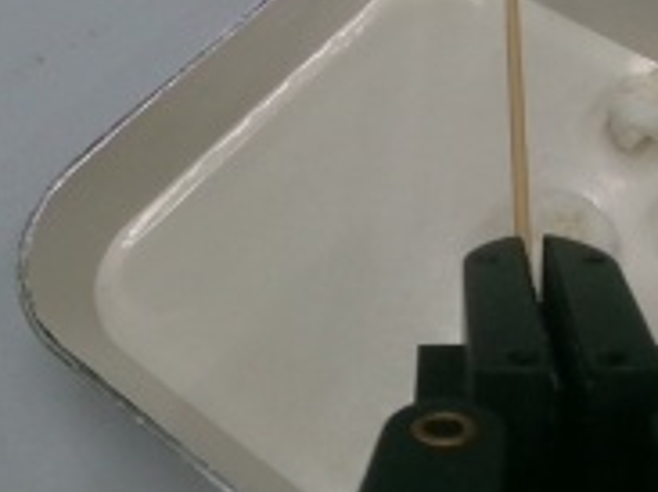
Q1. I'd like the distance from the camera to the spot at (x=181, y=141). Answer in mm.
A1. 185 mm

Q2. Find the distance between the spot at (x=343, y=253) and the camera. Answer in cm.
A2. 17.3 cm

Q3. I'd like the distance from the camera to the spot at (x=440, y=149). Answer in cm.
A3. 18.4 cm

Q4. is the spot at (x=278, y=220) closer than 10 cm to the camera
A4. nope

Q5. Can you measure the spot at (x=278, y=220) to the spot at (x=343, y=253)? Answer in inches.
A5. 0.7 in

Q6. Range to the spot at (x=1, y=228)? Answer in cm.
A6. 18.8 cm

